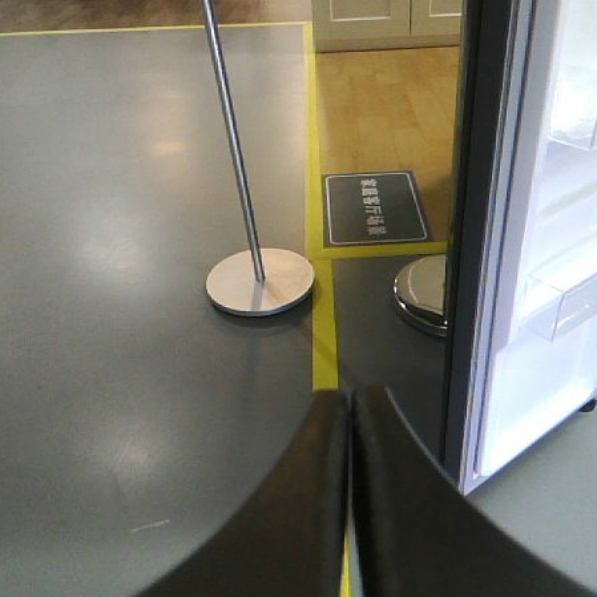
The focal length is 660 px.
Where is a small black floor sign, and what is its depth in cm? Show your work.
Location: (375, 209)
Opposite edges: (325, 211), (420, 206)
Apparent size = √((420 - 325)² + (211 - 206)²) = 95 px
Physical size ≈ 29.1 cm
Distance from the camera = focal length × physical size / apparent size = 660 × 29.1 / 95 = 202.2 cm
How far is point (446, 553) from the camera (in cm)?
6.8
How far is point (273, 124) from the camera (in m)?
2.583
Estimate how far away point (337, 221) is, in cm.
193.8
